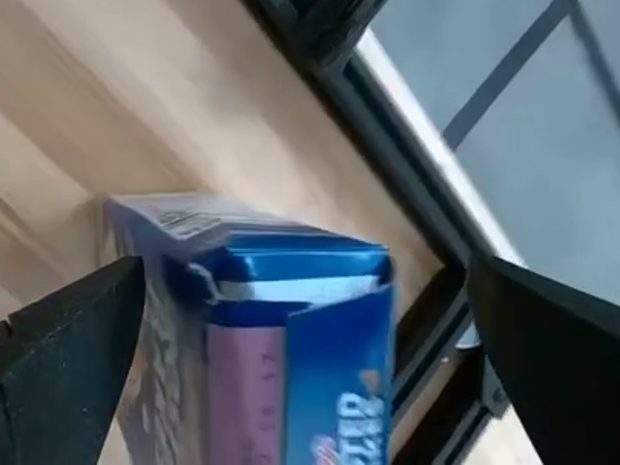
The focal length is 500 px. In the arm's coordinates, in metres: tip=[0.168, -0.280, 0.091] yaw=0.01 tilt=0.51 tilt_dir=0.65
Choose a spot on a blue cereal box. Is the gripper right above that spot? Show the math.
Blue cereal box: pixel (255, 327)
Where the gripper would land: (315, 272)
Gap right in the image: about -0.022 m
Gap up in the image: about -0.003 m
Image right, in the arm's axes = (cos(yaw), sin(yaw)) = (cos(0.01), sin(0.01)) = (1.000, 0.010)
Image up, in the arm's axes = (-sin(yaw), cos(yaw)) = (-0.010, 1.000)
Move = gap right * image right + gap up * image up = -0.022 * (1.000, 0.010) + (-0.003) * (-0.010, 1.000) = (-0.022, -0.003) m
Goal = tip + move = (0.168, -0.280) + (-0.022, -0.003) = (0.146, -0.283) m
Distance to move = sqrt((-0.022)^2 + (-0.003)^2) = 0.022 m
Lined up (within 0.02 m)? 0.022 >= 0.02, so no
